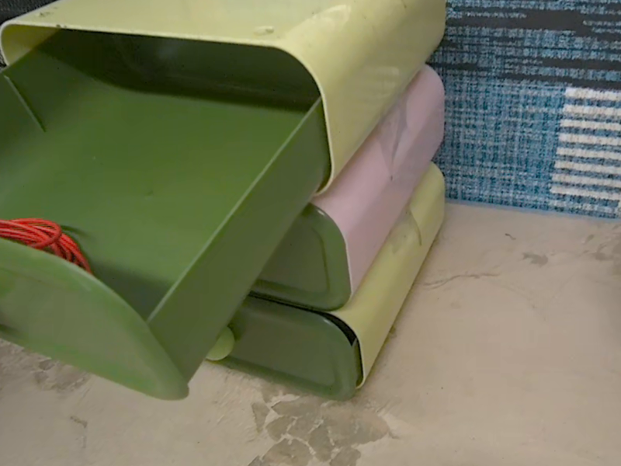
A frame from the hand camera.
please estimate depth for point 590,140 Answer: ~0.486m
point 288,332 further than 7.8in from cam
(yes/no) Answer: yes
